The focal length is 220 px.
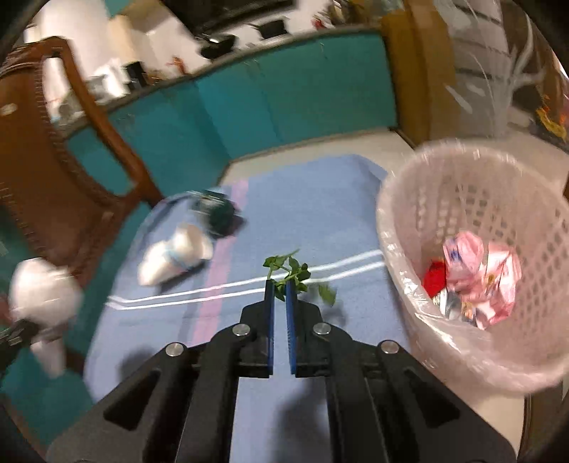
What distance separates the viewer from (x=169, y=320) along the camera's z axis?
214mm

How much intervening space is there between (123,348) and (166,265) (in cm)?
13.5

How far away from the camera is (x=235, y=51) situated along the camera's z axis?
1158 mm

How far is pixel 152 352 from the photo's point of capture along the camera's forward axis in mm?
186

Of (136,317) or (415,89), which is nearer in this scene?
(136,317)

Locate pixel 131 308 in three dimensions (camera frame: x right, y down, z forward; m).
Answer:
(-0.216, 0.110, 0.246)

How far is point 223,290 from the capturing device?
8.79 inches

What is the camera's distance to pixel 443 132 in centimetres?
69.5

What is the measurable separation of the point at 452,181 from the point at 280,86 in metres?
1.283

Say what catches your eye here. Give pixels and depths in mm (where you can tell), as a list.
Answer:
- leafy green sprig (288, 269)
- towel (320, 214): 260 mm
- white paper cup (174, 258): 238 mm
- pink lattice waste basket (477, 199)

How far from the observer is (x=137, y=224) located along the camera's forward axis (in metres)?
0.387

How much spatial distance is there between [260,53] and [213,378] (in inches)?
57.84

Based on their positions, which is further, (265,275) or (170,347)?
(265,275)

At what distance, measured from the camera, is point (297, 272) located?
134 millimetres

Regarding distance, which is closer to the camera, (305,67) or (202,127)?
(305,67)

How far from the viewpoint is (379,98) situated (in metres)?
1.118

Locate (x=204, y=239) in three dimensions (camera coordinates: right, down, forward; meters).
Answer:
(-0.101, 0.011, 0.275)

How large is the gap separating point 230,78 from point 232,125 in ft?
1.136
